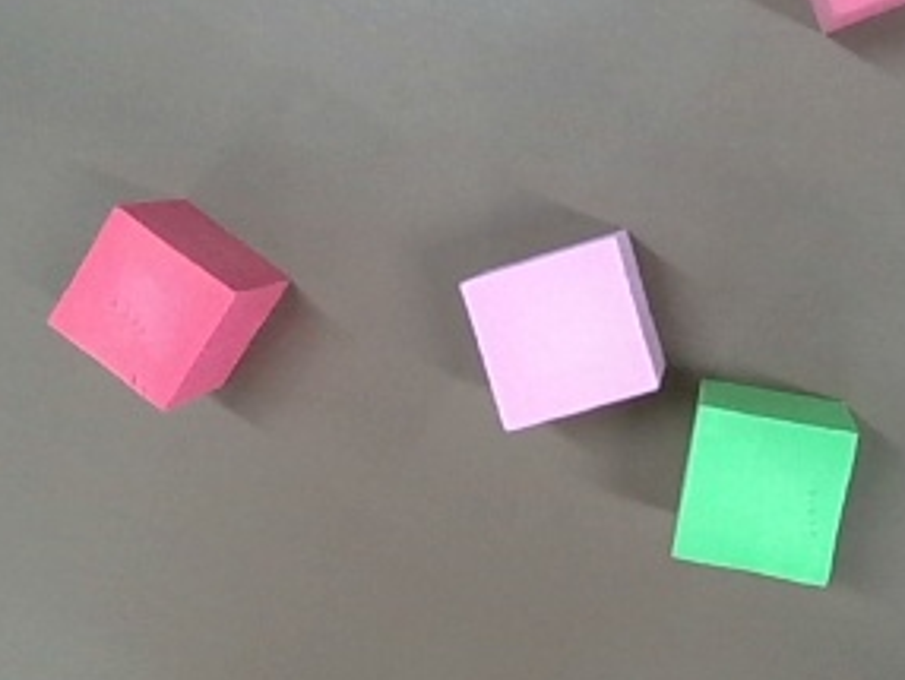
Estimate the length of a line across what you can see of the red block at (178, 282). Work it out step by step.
True size ≈ 7.9 cm
Edges: (113, 373), (221, 224)
Size in the image = √((221 − 113)² + (373 − 224)²) = 184 px
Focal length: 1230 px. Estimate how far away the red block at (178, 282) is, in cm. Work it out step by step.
Distance from the camera = focal length × true size / size in the image = 1230 × 7.9 / 184 = 52.8 cm
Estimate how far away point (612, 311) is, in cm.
46.0
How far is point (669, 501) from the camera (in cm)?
53.2
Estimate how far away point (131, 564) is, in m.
0.579
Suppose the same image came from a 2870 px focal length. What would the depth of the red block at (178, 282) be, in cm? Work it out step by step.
Distance from the camera = focal length × true size / size in the image = 2870 × 7.9 / 184 = 123.2 cm
